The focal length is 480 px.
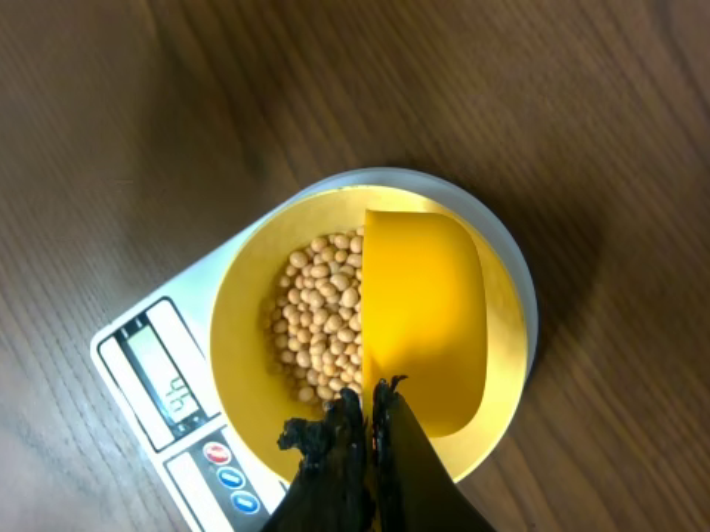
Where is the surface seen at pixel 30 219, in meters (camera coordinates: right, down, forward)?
(-0.193, -0.028, 0.283)

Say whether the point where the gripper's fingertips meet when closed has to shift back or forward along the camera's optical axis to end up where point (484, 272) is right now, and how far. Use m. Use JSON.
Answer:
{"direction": "forward", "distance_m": 0.080}

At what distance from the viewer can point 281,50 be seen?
0.269 meters

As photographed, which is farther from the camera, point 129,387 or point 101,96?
point 101,96

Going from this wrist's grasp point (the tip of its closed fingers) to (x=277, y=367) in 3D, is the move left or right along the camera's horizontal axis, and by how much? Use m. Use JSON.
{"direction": "left", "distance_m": 0.034}

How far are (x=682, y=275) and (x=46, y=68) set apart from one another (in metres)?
0.377

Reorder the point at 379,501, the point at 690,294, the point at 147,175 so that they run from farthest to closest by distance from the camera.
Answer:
1. the point at 147,175
2. the point at 690,294
3. the point at 379,501

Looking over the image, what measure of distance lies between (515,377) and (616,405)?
11.5cm

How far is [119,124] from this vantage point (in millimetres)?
278

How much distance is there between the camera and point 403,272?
12.1 centimetres

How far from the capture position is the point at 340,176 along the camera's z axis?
0.743ft

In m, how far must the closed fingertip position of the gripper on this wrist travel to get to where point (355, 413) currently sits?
0.007

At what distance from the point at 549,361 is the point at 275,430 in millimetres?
147

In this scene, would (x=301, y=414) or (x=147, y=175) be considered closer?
(x=301, y=414)

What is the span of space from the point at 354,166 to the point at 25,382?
0.231 m

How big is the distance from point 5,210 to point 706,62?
0.401 metres

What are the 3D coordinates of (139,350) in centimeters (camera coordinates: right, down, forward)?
(-11.5, 4.5, 25.6)

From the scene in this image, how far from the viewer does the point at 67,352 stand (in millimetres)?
279

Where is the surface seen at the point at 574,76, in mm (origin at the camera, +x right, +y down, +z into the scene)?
(117, -101, 254)

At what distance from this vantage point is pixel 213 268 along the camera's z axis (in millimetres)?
248

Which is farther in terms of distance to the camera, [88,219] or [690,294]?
[88,219]

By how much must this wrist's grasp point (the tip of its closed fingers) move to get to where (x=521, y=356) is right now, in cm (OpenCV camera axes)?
(6.0, -0.2, 7.6)

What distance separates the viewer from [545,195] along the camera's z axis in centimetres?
25.4

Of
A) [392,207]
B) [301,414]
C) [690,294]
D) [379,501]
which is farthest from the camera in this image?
[690,294]

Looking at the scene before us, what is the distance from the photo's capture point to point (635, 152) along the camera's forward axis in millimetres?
250

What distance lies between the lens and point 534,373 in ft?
0.831

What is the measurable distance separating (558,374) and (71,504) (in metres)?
0.286
